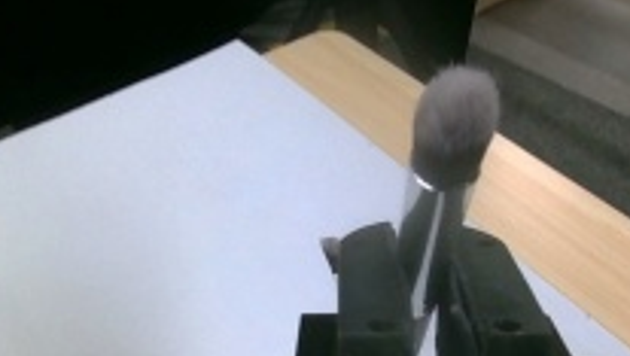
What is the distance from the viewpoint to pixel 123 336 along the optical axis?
38.1cm

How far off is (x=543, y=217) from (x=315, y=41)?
0.297 metres

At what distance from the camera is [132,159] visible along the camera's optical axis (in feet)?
1.640

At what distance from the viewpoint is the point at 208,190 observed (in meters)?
0.467

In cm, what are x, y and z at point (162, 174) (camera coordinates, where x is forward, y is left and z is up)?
(48.4, 10.8, 0.1)

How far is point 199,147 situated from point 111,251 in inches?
4.31

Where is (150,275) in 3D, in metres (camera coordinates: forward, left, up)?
(0.413, 0.101, -0.061)

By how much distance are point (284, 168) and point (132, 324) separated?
0.154 meters

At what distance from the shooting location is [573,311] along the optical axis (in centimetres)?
36.6

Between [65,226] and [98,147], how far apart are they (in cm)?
8.2

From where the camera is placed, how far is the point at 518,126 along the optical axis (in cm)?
153.1

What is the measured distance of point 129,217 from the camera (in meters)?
0.453

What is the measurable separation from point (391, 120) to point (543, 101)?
45.71 inches

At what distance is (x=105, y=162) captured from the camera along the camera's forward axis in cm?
49.9

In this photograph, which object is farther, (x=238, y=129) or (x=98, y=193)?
(x=238, y=129)

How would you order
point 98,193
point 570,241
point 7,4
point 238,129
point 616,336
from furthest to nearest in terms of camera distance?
point 7,4
point 238,129
point 98,193
point 570,241
point 616,336

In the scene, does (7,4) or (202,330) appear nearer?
(202,330)

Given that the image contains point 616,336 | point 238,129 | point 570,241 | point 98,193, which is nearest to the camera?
point 616,336

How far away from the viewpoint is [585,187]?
1366 mm

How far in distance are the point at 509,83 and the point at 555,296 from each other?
1354 mm

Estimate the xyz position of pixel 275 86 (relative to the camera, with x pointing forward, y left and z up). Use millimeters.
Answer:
(554, 31, 74)

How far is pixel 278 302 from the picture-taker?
1.278 feet
